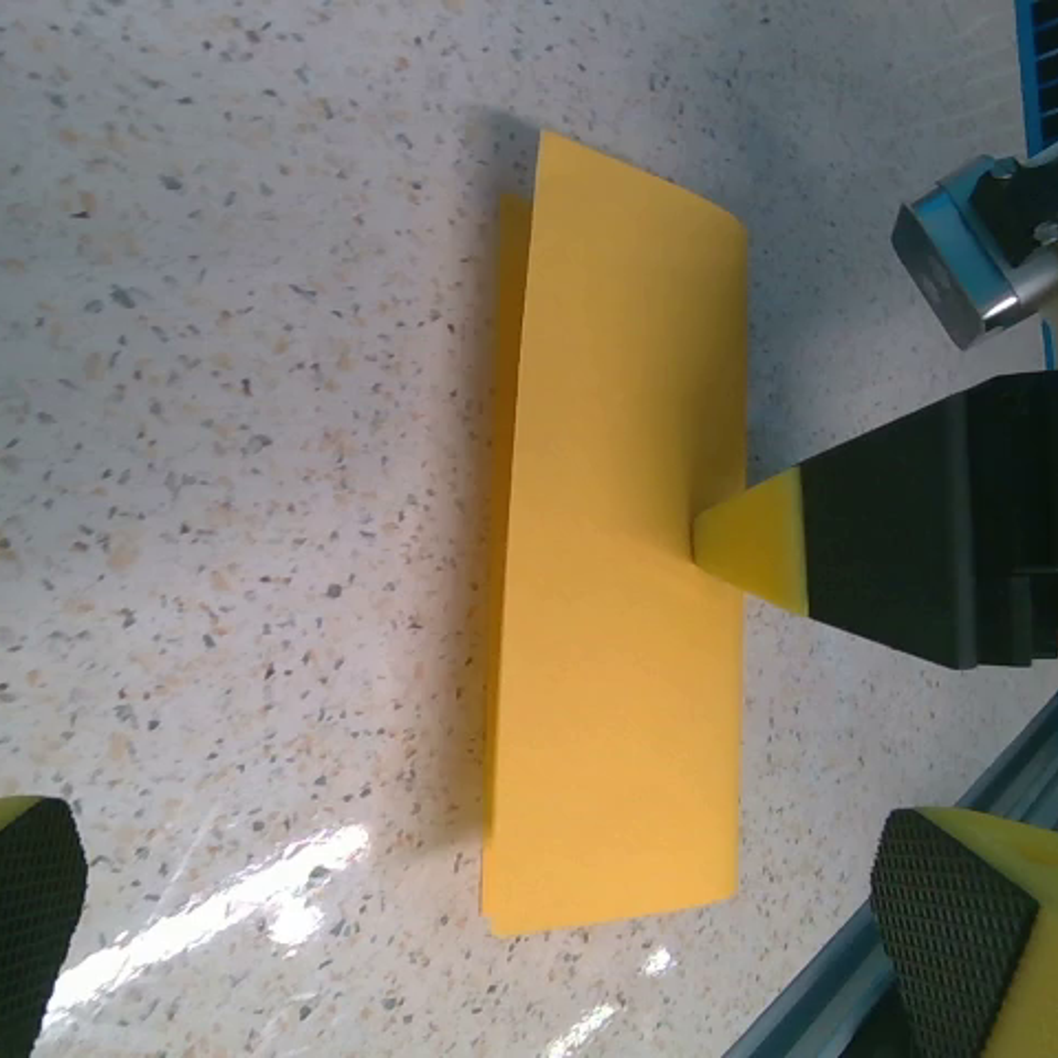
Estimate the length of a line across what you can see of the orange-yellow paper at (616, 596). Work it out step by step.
Actual size: about 20.1 cm
Endpoints: (609, 918), (626, 166)
Apparent size = sqrt((626 - 609)^2 + (918 - 166)^2) = 752 px
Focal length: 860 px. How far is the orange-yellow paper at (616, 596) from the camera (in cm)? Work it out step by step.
Distance from the camera = focal length * actual size / apparent size = 860 * 20.1 / 752 = 23.0 cm
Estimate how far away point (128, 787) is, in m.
0.162
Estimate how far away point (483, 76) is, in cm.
22.6
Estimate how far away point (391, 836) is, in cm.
20.1
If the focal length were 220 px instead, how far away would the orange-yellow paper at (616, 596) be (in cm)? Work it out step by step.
Distance from the camera = focal length * actual size / apparent size = 220 * 20.1 / 752 = 5.9 cm
